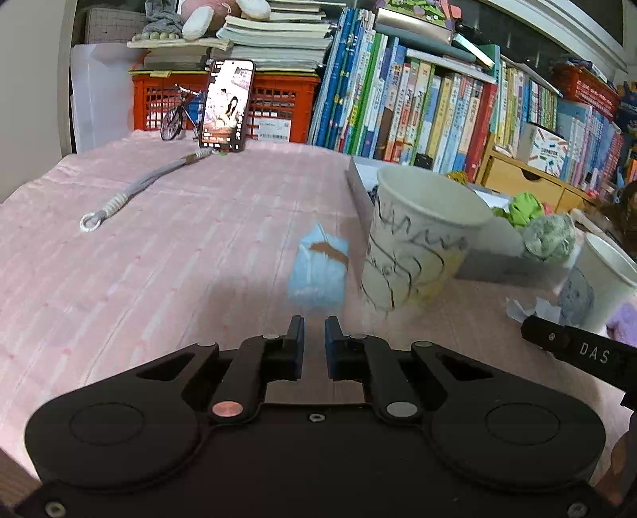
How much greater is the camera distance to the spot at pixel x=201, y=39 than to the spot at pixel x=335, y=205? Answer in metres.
0.053 metres

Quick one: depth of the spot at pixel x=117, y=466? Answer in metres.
0.034 metres

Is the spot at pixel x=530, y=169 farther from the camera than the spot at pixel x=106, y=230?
yes

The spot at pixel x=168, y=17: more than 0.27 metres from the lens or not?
yes

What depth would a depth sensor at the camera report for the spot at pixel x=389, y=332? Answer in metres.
0.187 metres

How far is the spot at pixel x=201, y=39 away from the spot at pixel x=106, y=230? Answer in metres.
0.380 metres

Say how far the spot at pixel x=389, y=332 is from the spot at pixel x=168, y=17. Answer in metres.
0.670 metres

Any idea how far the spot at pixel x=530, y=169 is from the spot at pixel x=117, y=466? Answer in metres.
0.755 metres

